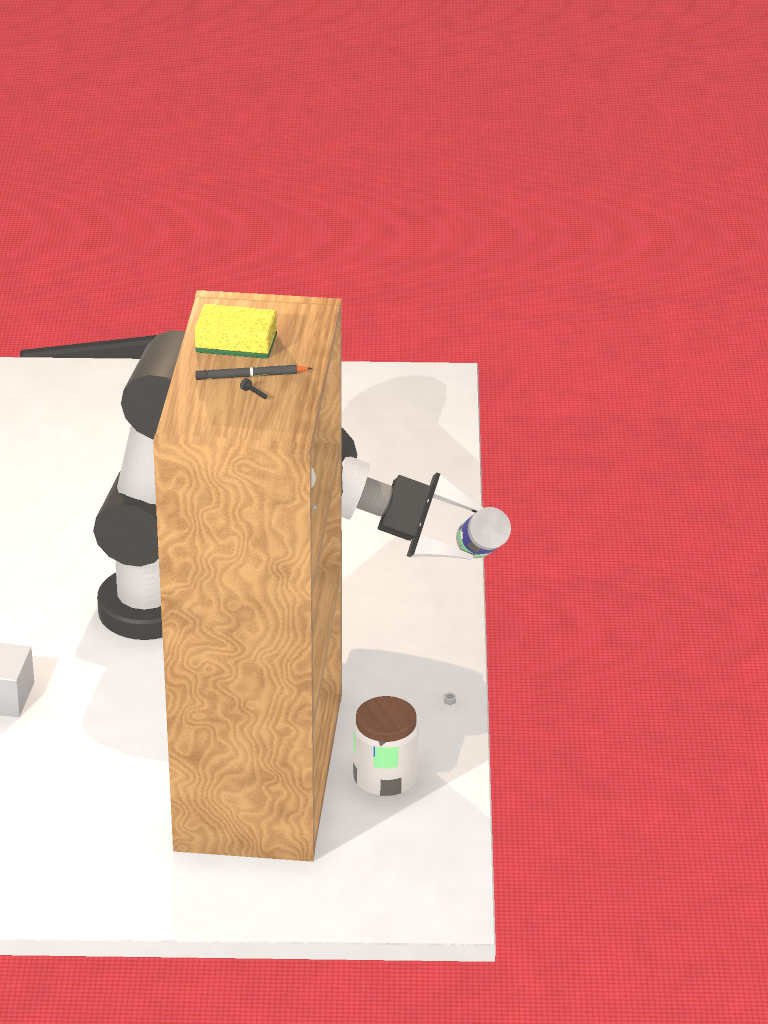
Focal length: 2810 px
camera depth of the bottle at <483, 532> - 12.1 ft
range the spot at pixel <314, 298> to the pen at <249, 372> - 0.6 ft
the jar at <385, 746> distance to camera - 11.8 ft
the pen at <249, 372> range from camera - 10.8 ft
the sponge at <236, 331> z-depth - 10.9 ft
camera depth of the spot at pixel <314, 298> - 11.3 ft
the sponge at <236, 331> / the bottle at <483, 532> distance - 1.8 ft
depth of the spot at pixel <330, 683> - 12.4 ft
